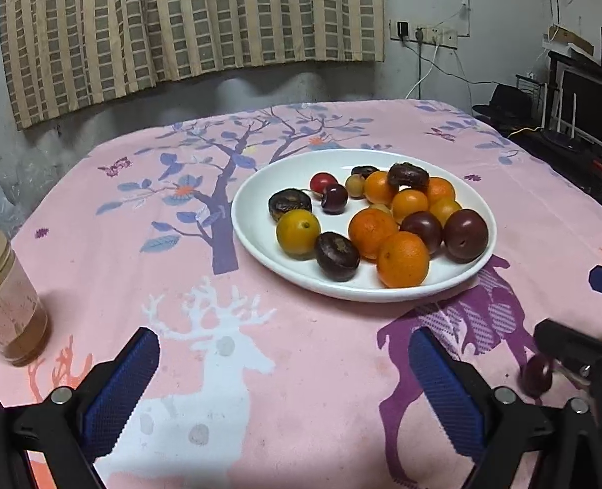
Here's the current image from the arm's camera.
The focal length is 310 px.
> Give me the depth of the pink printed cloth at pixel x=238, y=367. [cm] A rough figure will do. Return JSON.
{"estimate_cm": 19}
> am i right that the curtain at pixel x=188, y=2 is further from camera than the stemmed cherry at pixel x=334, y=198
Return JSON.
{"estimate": true}
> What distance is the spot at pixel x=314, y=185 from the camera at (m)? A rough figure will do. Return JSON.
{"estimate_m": 0.33}
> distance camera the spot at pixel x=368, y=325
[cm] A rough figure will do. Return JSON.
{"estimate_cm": 21}
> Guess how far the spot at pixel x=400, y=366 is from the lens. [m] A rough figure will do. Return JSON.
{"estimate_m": 0.18}
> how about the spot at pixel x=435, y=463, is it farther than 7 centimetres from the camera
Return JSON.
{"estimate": true}
